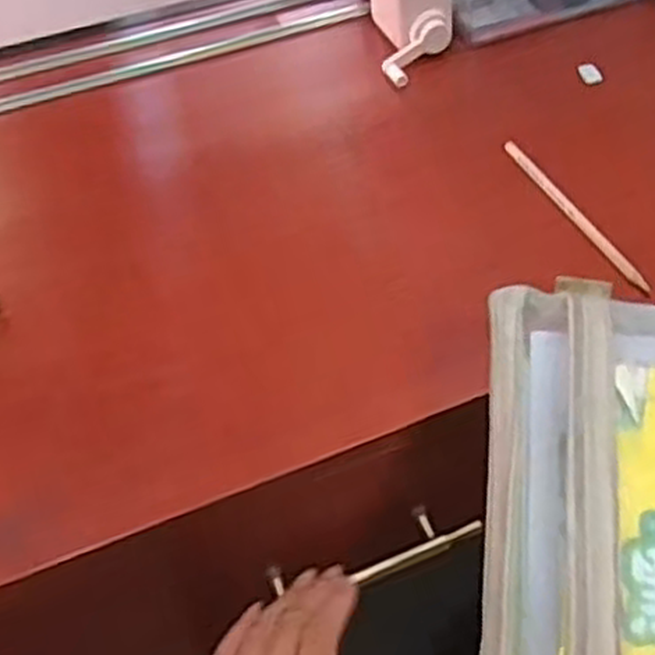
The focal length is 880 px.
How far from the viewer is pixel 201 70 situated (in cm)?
68.6

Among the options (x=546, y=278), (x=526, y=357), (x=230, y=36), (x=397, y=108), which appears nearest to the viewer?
(x=526, y=357)

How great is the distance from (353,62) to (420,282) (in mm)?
239

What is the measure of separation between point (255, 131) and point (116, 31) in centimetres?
19.9

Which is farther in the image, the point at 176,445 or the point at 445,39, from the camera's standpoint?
the point at 445,39

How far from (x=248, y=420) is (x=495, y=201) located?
0.23 meters

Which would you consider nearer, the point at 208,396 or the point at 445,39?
the point at 208,396

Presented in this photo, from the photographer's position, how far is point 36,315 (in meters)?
0.57

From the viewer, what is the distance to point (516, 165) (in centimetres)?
60.7

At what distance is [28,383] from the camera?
52.6 cm

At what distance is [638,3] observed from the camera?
2.354 ft

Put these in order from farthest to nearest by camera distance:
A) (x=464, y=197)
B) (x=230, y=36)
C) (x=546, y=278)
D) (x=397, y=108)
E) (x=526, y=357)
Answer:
(x=230, y=36) > (x=397, y=108) > (x=464, y=197) > (x=546, y=278) > (x=526, y=357)

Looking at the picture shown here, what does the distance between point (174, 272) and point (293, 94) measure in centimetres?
19.2

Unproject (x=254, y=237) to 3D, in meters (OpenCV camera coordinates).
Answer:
(-0.049, -0.061, 0.600)

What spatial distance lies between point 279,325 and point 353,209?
0.362 ft

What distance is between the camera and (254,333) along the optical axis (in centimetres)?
55.2

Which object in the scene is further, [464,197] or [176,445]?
[464,197]

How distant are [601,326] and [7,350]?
1.161ft

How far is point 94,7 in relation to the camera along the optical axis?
78.12 inches

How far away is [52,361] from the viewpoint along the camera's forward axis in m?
0.54

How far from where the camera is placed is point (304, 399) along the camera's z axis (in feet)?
1.71

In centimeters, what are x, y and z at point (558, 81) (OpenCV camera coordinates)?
(18.3, -19.5, 68.0)

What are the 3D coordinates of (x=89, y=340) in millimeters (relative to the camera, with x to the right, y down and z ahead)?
(-143, 7, 549)
